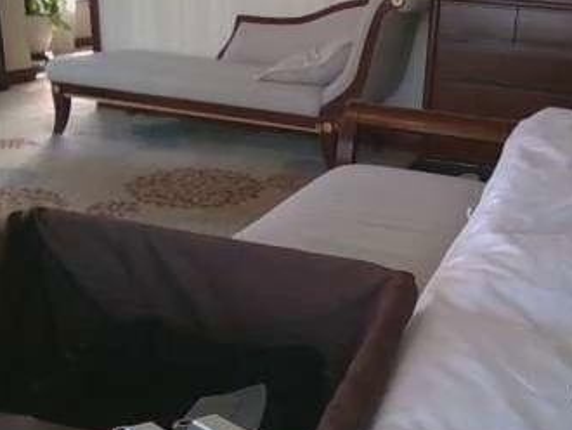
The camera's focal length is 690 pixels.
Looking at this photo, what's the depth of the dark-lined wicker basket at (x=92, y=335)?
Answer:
73.8 cm
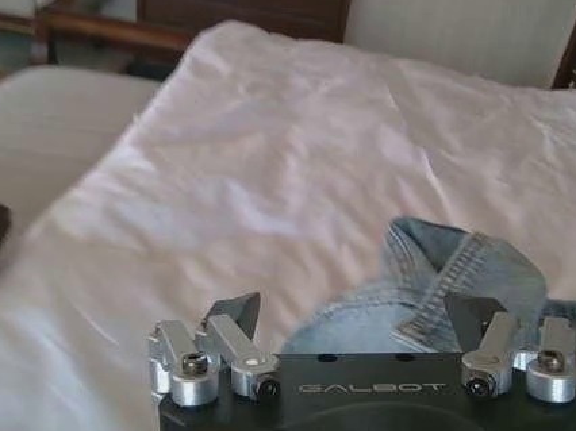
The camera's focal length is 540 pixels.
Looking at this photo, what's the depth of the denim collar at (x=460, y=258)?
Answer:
32.1 cm
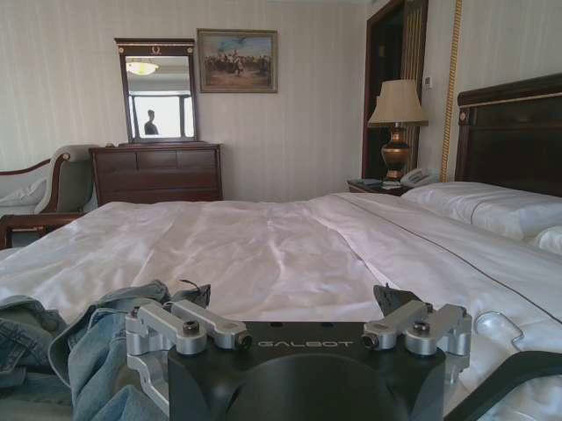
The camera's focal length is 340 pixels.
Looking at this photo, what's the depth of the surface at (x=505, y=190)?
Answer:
160.6 cm
